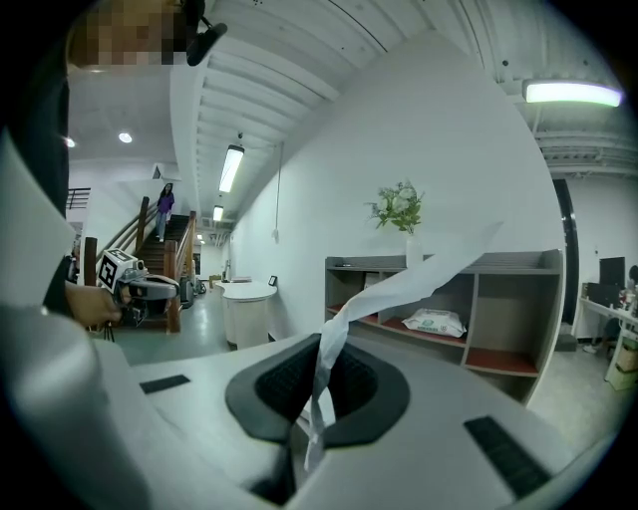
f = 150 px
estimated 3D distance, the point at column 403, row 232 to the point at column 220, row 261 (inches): 181.8
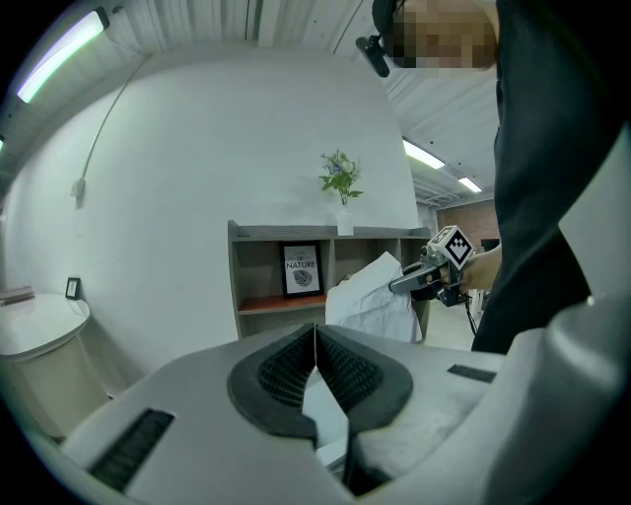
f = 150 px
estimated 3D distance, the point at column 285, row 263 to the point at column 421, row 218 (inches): 218.4
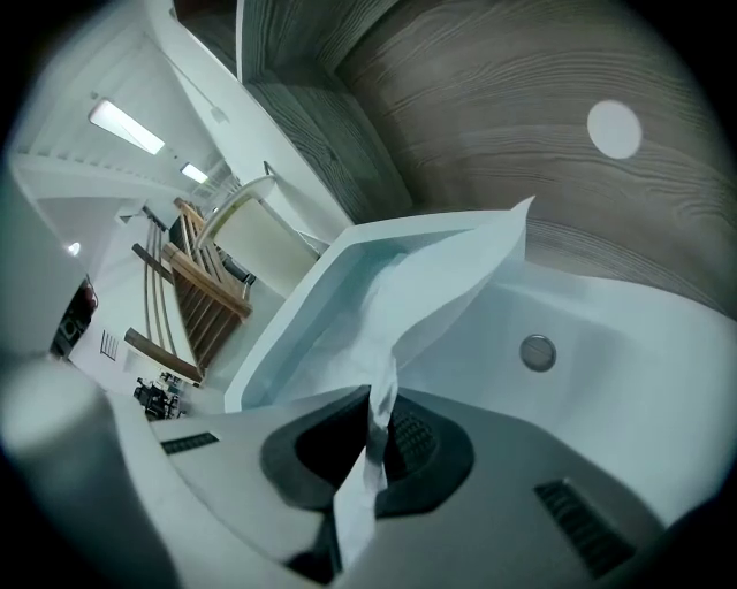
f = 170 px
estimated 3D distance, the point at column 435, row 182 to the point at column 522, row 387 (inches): 11.4
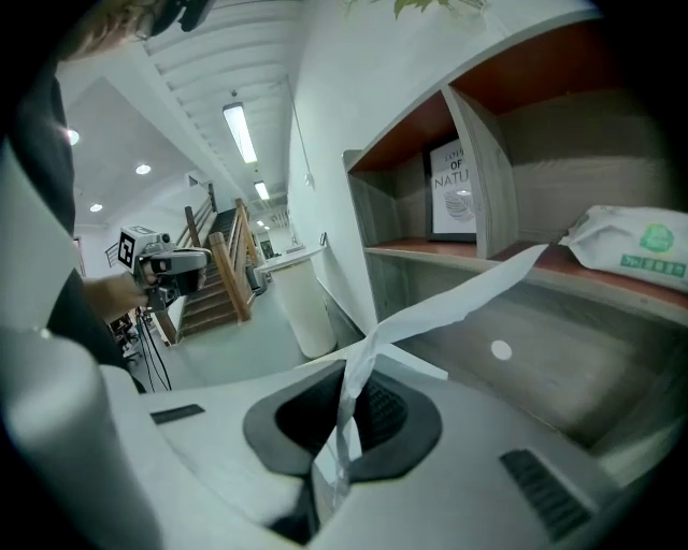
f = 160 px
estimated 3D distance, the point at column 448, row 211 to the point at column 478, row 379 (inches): 16.2
